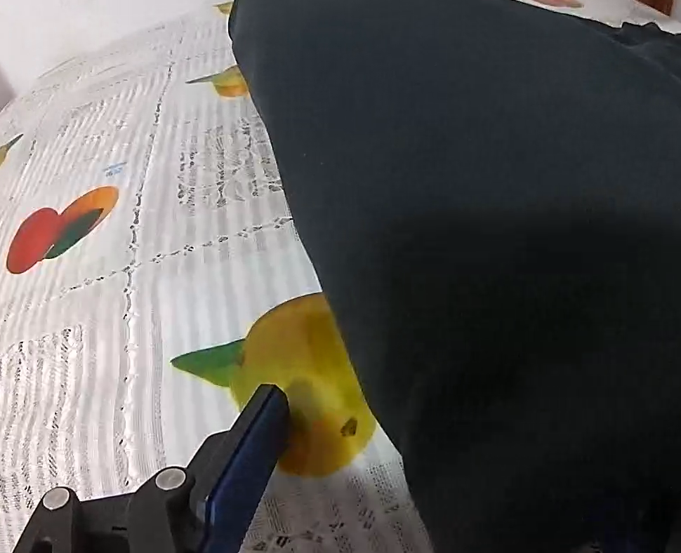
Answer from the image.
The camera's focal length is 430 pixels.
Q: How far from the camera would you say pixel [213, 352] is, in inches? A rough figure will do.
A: 6 inches
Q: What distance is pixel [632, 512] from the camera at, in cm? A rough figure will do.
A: 6 centimeters
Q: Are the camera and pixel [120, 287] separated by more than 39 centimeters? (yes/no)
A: no
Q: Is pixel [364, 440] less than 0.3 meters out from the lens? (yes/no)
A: yes
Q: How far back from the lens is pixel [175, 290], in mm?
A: 162 millimeters
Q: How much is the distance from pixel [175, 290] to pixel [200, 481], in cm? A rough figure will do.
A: 10 centimeters
